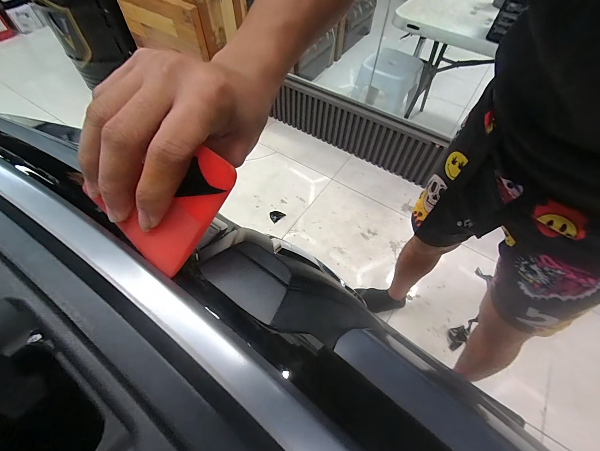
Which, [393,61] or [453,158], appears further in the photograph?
[393,61]

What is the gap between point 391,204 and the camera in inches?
58.55

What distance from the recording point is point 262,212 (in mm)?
1420

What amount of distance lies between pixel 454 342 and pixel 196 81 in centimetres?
127.3

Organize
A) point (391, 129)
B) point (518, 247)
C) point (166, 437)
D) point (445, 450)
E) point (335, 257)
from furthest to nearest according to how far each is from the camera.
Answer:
point (391, 129)
point (335, 257)
point (518, 247)
point (445, 450)
point (166, 437)

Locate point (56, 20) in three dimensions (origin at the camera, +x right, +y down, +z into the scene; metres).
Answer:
(-1.301, -1.091, 1.454)

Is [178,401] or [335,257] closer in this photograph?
[178,401]

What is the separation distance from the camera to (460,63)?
1.452 m

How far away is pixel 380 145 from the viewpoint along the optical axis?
1545 millimetres

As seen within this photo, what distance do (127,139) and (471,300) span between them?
4.596 feet

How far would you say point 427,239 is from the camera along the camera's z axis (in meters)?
0.704

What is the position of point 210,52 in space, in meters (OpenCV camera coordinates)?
(-0.482, -0.934, 1.473)

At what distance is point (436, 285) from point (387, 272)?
215 mm

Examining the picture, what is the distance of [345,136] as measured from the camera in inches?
65.50

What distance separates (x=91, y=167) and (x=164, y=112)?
0.061 meters

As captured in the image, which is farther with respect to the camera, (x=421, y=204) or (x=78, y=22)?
(x=78, y=22)

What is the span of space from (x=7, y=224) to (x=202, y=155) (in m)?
0.121

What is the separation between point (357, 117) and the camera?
5.040 feet

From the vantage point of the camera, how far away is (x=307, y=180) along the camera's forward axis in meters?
1.535

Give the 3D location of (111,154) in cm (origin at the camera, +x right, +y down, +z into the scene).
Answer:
(-9.9, -3.7, 14.4)

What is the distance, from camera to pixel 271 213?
1.433m

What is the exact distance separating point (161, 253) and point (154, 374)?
0.067 metres

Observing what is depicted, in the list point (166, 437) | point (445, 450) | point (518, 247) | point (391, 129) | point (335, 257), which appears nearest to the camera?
point (166, 437)
